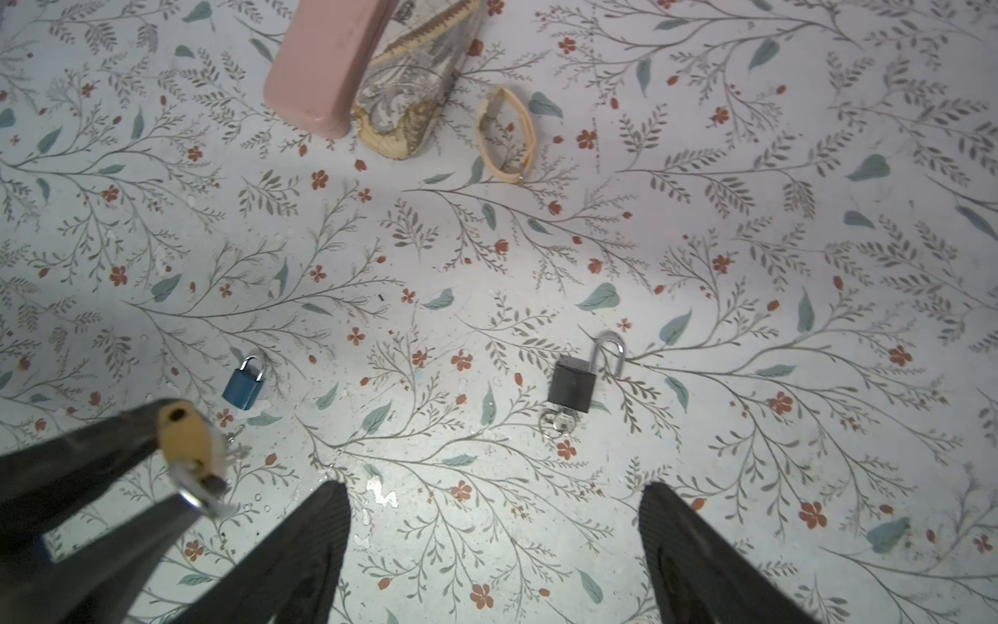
Were the small blue padlock at (245, 384) exchanged with an item placed at the very middle of the picture, in which direction, right or left, would the item be carried?

left

Should the camera pan right to bring the small blue padlock at (245, 384) to the centre of the shot?

no

From the viewpoint of someone looking back toward the camera, is the black padlock at (573, 386) left of the brass padlock at (186, 440)?

yes

Asked to hand over the right-hand one of the two as seen in the picture, which would you give, the brass padlock at (186, 440) or the black padlock at (573, 386)?

the black padlock

